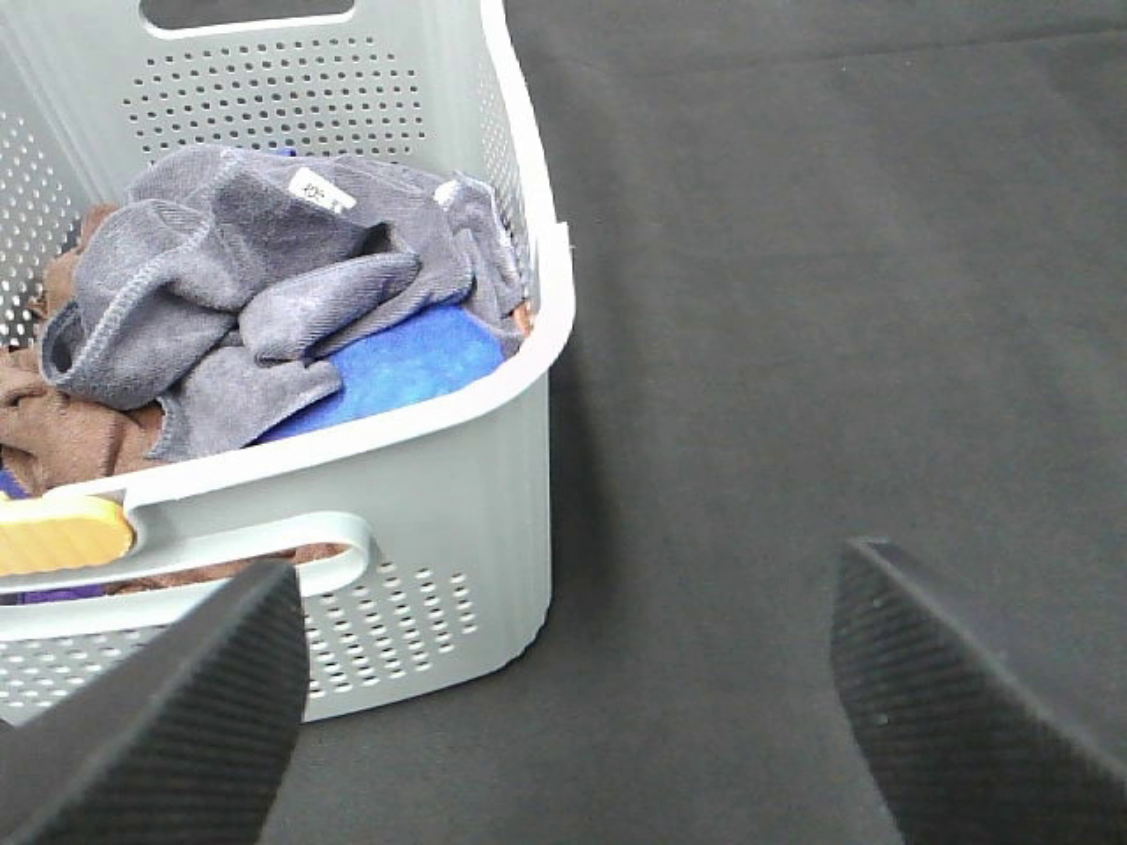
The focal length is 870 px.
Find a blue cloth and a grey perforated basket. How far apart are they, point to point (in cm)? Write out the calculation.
Blue cloth: at (414, 370), depth ≈ 39.9 cm
Grey perforated basket: at (478, 458), depth ≈ 24.3 cm
Gap across the image ≈ 5.2 cm
Depth gap = 39.9 - 24.3 = 15.6 cm
Total distance = sqrt(gap across the image^2 + depth gap^2) = sqrt(5.2^2 + 15.6^2) = 16.4 cm
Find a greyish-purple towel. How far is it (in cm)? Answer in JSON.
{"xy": [266, 291], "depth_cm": 40.4}
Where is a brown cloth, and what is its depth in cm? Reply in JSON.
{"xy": [44, 414], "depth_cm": 37.3}
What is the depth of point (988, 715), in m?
0.082
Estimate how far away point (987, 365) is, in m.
0.479
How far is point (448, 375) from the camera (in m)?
0.398
